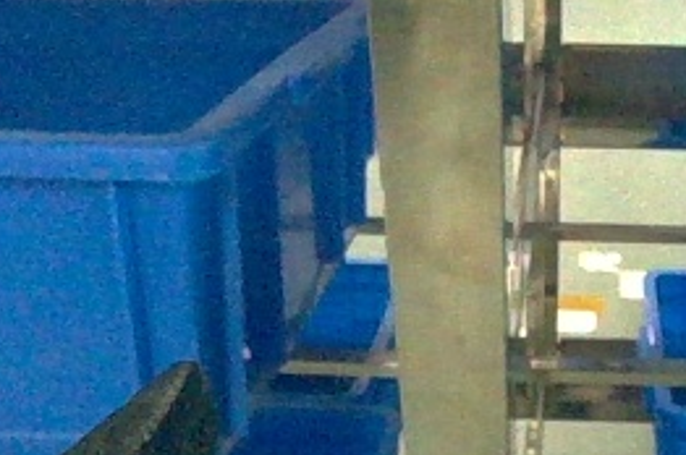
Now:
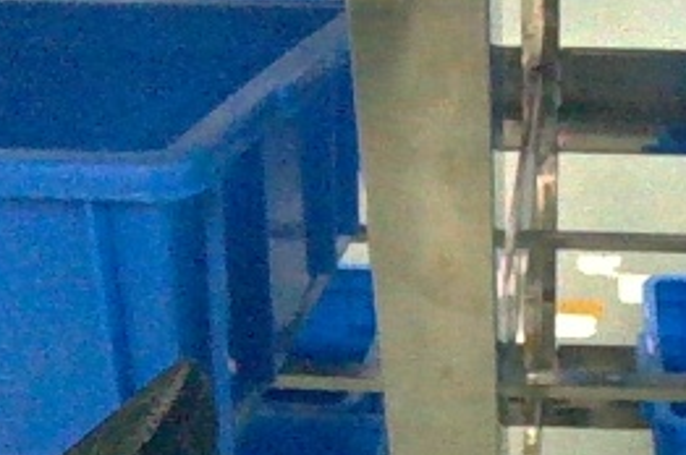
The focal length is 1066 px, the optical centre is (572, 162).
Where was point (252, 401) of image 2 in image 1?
[265, 383]
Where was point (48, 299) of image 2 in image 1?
[69, 278]
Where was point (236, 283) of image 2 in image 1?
[250, 265]
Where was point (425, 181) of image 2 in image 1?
[438, 156]
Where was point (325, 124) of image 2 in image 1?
[334, 114]
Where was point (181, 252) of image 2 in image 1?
[199, 232]
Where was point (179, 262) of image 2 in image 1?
[196, 243]
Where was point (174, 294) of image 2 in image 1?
[191, 273]
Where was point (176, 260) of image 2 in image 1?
[194, 240]
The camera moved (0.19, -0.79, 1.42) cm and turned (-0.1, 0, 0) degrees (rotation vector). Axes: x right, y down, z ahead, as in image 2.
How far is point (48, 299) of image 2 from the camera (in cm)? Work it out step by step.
In image 1: (69, 278)
Lens distortion: small
With the camera's turn undone = (69, 278) rotated by (0.1, 0, 0) degrees = (69, 276)
Shift in y = 276 - 299 = -23 px
Pixels from centre = 276 - 162 = 114 px
Depth = (focal length × move down - pixels from centre × move ahead) / shift = (1066 × (-0.79) - 114 × 1.42) / (-23) = (-842.14 - 161.88) / (-23) = -1004.02 / (-23) = 43.7 cm
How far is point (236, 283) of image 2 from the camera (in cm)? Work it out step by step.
In image 1: (250, 265)
Lens distortion: small
With the camera's turn undone = (250, 265) rotated by (0.1, 0, 0) degrees = (250, 263)
Shift in y = 263 - 283 = -20 px
Pixels from centre = 263 - 162 = 101 px
Depth = (focal length × move down - pixels from centre × move ahead) / shift = (1066 × (-0.79) - 101 × 1.42) / (-20) = (-842.14 - 143.42) / (-20) = -985.56 / (-20) = 49.3 cm
